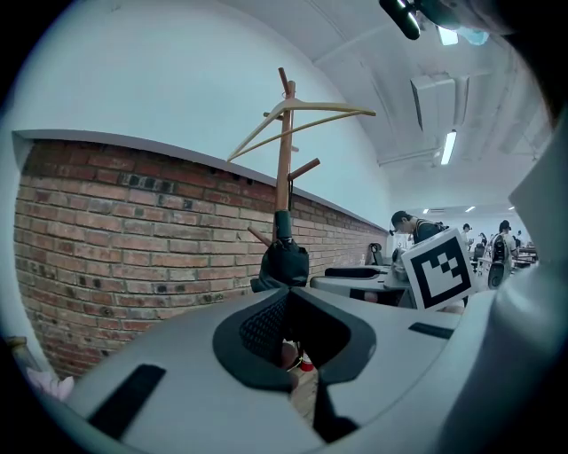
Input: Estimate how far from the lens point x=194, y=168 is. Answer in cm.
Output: 49.6
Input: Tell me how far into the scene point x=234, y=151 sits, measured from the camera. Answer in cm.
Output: 39.7
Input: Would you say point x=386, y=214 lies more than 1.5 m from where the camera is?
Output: yes
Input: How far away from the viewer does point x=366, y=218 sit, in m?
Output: 1.480
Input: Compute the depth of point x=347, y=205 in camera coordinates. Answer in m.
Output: 1.120
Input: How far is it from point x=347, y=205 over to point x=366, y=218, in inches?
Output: 22.3
